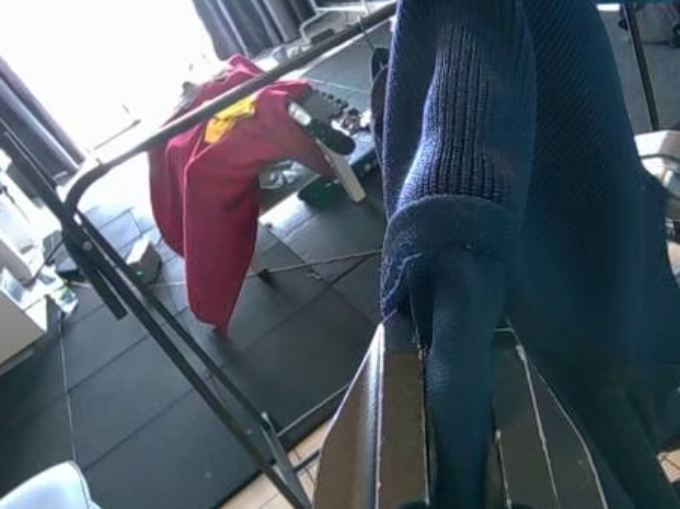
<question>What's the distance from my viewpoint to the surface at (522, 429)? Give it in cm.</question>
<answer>6.9</answer>
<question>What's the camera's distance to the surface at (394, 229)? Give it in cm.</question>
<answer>8.8</answer>
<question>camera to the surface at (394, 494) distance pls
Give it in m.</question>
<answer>0.065</answer>
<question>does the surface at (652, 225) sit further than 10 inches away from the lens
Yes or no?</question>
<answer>no</answer>
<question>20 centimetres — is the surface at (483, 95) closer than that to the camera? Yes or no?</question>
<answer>yes</answer>
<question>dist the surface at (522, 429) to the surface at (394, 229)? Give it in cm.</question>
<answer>3.3</answer>
